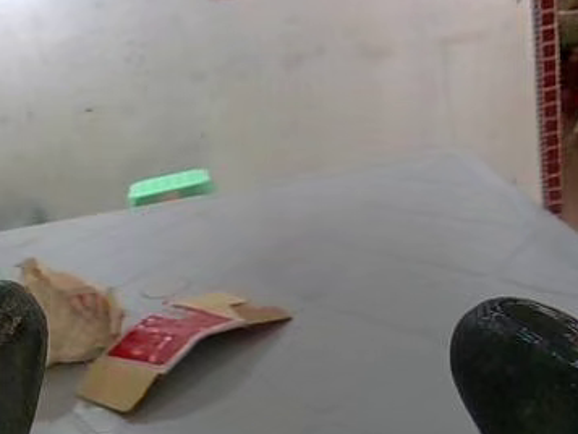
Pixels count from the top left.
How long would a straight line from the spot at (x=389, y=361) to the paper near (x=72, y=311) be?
23.9 cm

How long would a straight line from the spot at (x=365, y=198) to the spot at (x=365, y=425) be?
52.6 cm

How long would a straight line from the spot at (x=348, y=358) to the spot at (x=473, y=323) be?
35.9 cm

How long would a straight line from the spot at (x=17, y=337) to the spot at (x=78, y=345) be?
42.5 cm

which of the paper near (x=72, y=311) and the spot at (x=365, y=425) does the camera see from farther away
the paper near (x=72, y=311)

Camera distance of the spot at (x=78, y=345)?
48.4 cm

